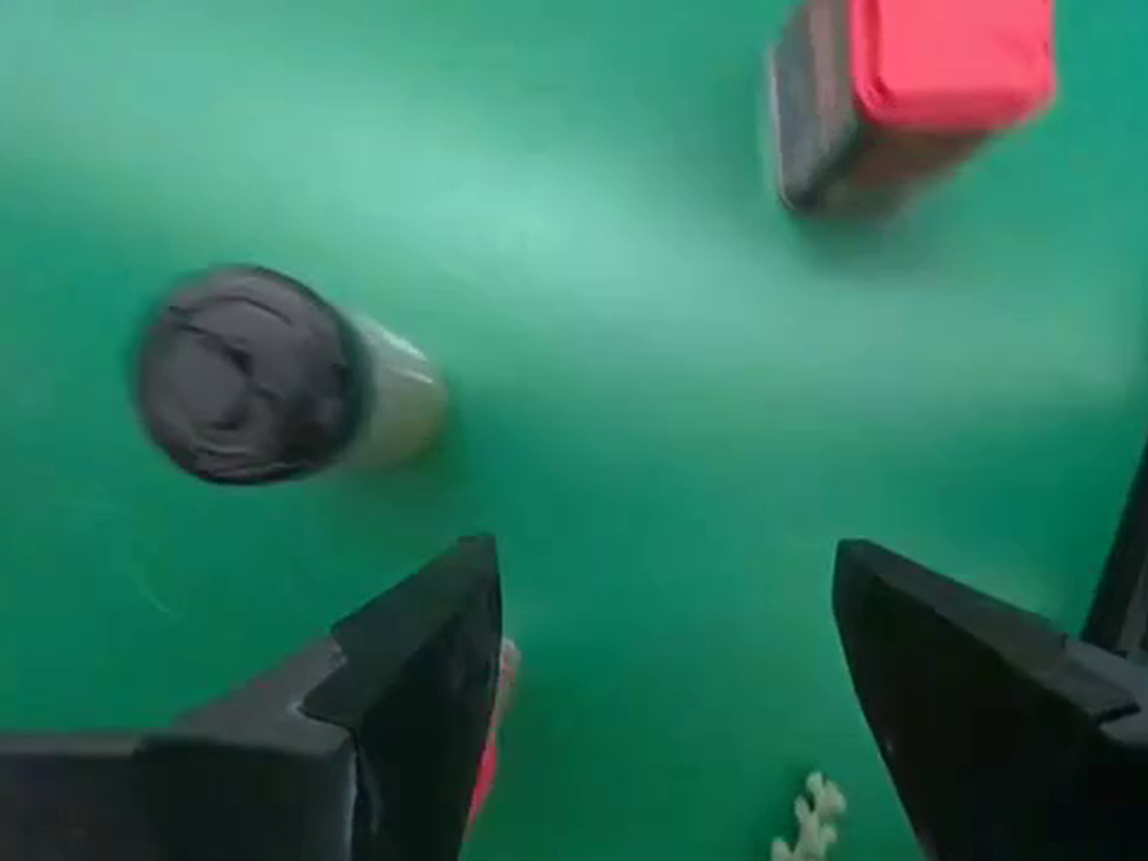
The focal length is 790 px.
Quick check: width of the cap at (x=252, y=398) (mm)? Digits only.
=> 44
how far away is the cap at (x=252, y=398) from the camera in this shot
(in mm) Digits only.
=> 152
